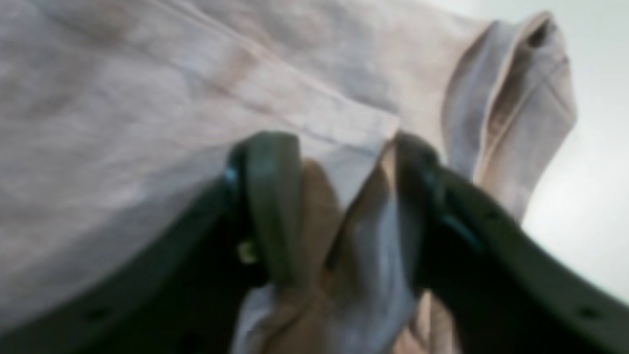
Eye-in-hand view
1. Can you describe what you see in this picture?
Two blurry dark gripper fingers are close to a rumpled greyish-blue cloth with visible seams or creases, lying on a pale surface.
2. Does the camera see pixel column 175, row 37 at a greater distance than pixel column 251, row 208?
yes
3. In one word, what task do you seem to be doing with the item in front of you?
Folding
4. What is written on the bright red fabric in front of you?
The fabric is greyish-blue, not red.
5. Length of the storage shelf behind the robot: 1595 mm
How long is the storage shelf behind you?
The storage shelf behind me is 1595 mm long.
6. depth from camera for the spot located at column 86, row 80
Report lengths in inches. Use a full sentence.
The camera is 4.5 in from the spot located at column 86, row 80.
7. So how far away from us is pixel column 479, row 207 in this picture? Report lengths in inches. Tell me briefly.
It's about 3.0 in away.
